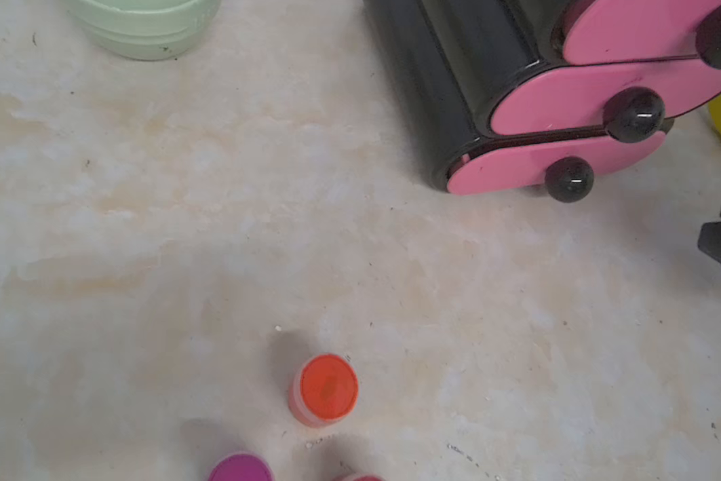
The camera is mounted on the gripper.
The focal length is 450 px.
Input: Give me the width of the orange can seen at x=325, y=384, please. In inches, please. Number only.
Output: 1.4
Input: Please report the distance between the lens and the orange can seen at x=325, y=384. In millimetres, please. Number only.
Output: 229
